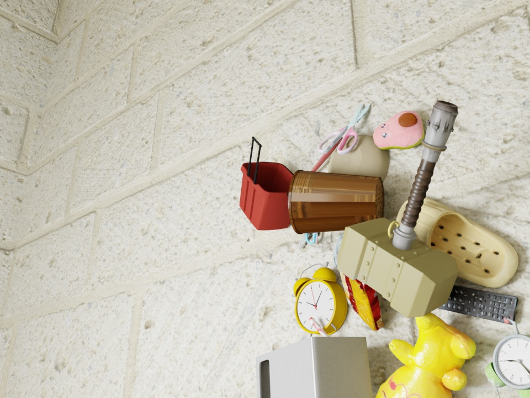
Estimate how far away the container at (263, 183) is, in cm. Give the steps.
Edges: (259, 142), (256, 229)
Physical span across the view ≈ 19.8 cm
Apparent span = √((259 - 256)² + (229 - 142)²) = 87 px
Focal length ≈ 510 px
Depth = focal length · physical span / apparent span = 510 · 19.8 / 87 = 116.1 cm
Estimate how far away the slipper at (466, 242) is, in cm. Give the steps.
Edges: (417, 220), (514, 275)
Physical span across the view ≈ 19.7 cm
Apparent span = √((514 - 417)² + (275 - 220)²) = 112 px
Depth = focal length · physical span / apparent span = 510 · 19.7 / 112 = 89.7 cm
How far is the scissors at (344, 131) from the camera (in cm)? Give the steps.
Edges: (319, 151), (371, 105)
Physical span across the view ≈ 15.4 cm
Apparent span = √((371 - 319)² + (151 - 105)²) = 69 px
Depth = focal length · physical span / apparent span = 510 · 15.4 / 69 = 113.8 cm
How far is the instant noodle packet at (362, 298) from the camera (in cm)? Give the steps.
Edges: (341, 274), (382, 327)
Physical span across the view ≈ 12.5 cm
Apparent span = √((382 - 341)² + (327 - 274)²) = 67 px
Depth = focal length · physical span / apparent span = 510 · 12.5 / 67 = 95.1 cm
